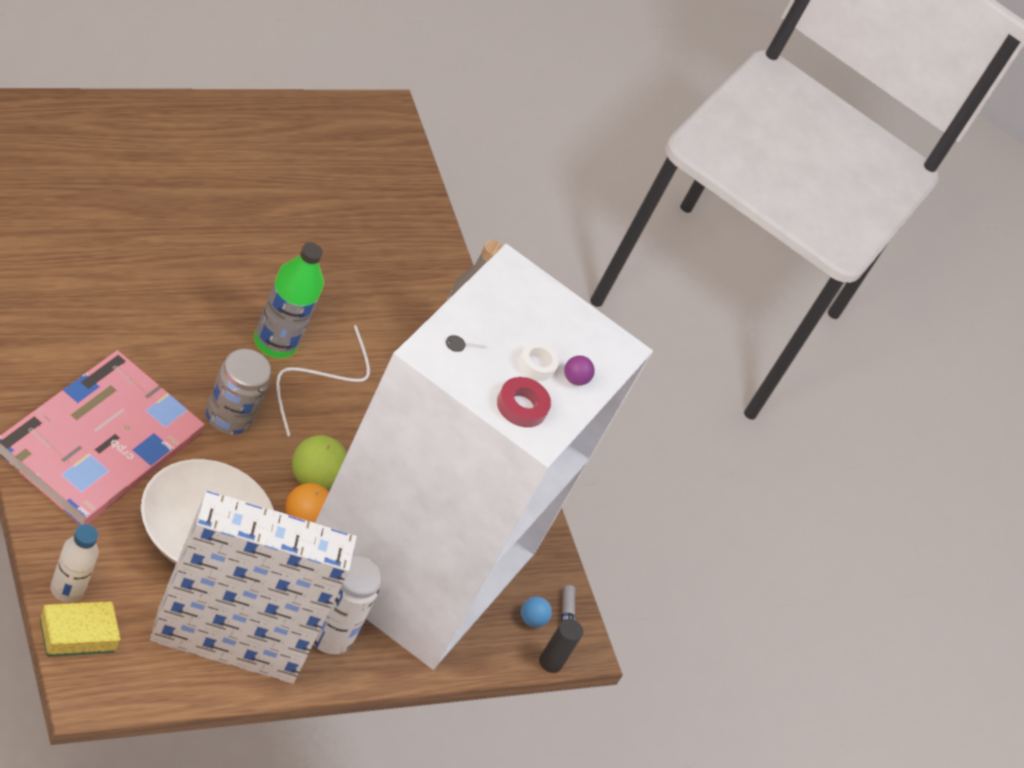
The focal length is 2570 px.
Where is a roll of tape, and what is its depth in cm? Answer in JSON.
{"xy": [529, 393], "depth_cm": 322.1}
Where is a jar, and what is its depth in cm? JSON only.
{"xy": [238, 391], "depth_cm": 358.0}
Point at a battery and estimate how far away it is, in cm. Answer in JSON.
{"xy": [568, 602], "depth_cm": 364.6}
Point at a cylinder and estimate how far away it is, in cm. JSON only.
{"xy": [561, 645], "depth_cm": 353.2}
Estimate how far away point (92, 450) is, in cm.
353.4
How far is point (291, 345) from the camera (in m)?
3.76
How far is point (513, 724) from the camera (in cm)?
444.4
